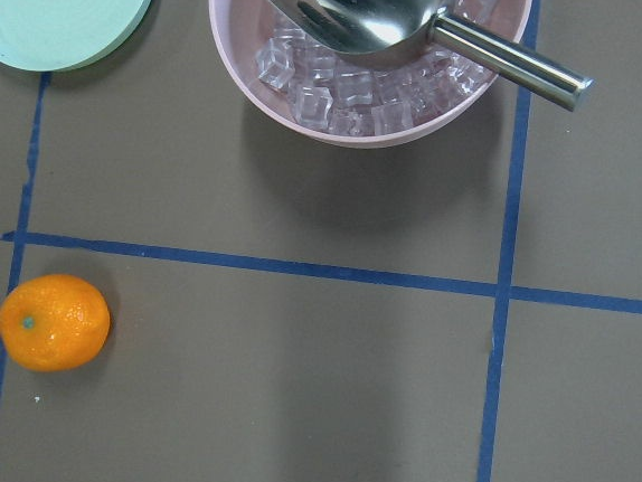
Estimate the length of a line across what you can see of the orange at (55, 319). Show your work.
Actual size ≈ 7.3 cm
Edges: (55, 274), (55, 370)
Size in pixels = 370 − 274 = 96 px
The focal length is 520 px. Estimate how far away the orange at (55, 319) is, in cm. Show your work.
Distance from the camera = focal length × actual size / size in pixels = 520 × 7.3 / 96 = 39.5 cm
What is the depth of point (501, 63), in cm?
28.8
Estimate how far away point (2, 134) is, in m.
0.449
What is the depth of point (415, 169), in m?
0.402
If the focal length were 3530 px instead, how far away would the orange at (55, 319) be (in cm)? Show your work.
Distance from the camera = focal length × actual size / size in pixels = 3530 × 7.3 / 96 = 268.4 cm
